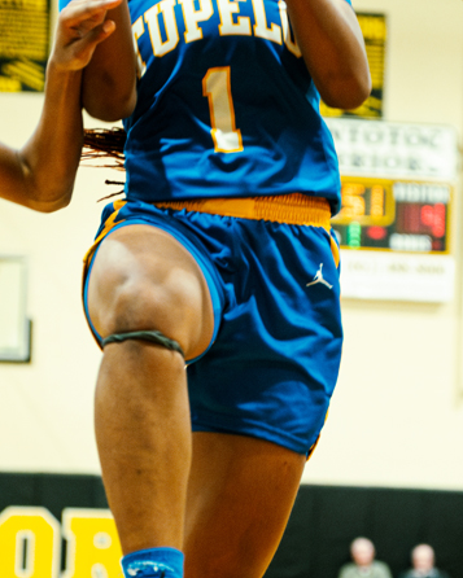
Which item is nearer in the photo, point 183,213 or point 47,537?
point 183,213

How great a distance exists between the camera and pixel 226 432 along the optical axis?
121 inches

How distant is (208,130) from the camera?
3.00 m

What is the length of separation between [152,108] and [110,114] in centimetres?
10

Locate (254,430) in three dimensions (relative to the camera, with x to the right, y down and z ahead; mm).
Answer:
(51, 307, 3050)

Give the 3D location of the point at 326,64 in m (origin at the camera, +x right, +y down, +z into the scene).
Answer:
(0.20, -0.48, 3.04)

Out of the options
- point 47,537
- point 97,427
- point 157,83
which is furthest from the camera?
point 47,537

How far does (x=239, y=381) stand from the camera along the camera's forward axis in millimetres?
3027

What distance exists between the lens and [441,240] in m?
16.1

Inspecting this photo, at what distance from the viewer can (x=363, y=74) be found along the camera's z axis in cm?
308

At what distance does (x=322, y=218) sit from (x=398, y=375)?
13.1m

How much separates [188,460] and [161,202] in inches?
24.4

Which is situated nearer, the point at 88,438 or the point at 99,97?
the point at 99,97

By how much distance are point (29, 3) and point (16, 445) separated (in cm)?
488

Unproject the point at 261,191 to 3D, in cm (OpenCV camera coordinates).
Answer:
(6, -21, 299)

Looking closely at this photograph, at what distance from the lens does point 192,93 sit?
301cm

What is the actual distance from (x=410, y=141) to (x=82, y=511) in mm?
5550

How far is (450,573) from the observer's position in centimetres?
1557

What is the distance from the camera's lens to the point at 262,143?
9.94ft

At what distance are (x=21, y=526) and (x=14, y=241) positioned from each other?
309cm

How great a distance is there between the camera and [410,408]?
16.1 m

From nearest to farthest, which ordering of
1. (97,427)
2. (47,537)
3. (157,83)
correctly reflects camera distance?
1. (97,427)
2. (157,83)
3. (47,537)
